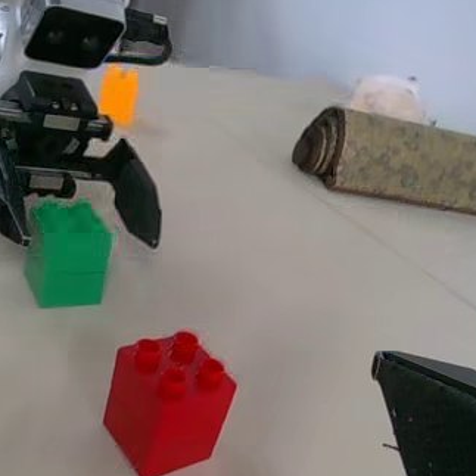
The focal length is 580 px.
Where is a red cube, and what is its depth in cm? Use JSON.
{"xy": [170, 403], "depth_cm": 18.0}
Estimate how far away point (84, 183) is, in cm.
39.3
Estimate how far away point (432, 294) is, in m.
0.368
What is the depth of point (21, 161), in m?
0.308
